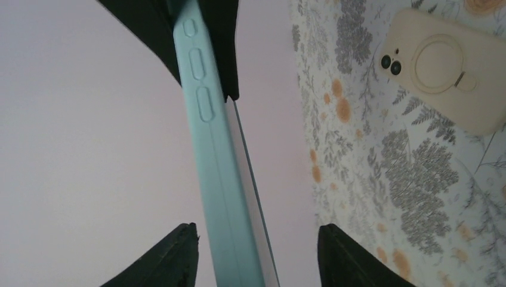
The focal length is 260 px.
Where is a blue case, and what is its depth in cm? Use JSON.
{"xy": [234, 252], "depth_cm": 6.4}
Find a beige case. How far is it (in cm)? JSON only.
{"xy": [450, 56], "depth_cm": 23.7}
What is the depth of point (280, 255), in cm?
58.9
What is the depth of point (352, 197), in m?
0.447
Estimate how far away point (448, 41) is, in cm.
23.7
